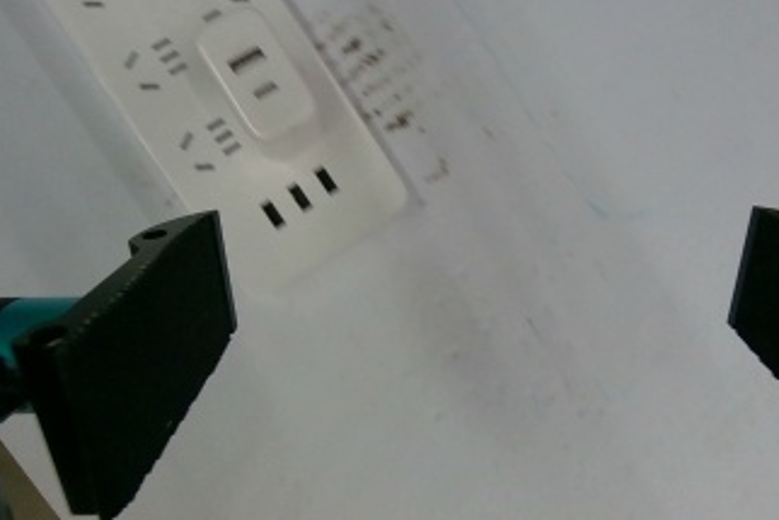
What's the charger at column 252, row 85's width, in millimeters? It's about 31 millimeters across.
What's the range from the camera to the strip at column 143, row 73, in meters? Depth: 0.226 meters.
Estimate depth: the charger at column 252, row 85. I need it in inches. Depth: 9.1 inches.
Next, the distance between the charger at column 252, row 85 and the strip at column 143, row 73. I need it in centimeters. I'd say 4.6 centimeters.
